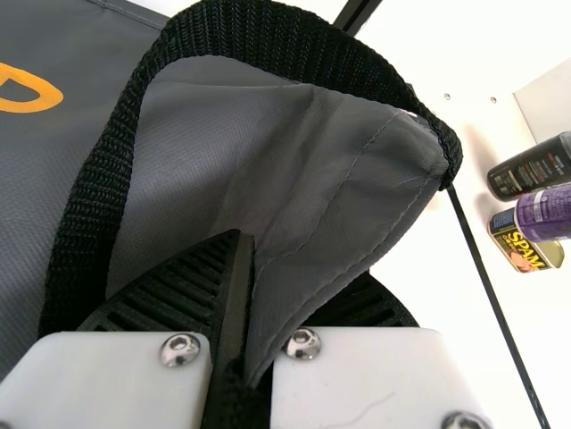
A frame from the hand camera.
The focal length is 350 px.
depth reading for the surface at 459,332	42 cm
foreground pick, the surface at 436,23 vs the surface at 512,176	the surface at 436,23
nearest pick (the surface at 565,120, the surface at 537,248)	the surface at 537,248
more distant of the surface at 545,161 / the surface at 537,77	the surface at 537,77
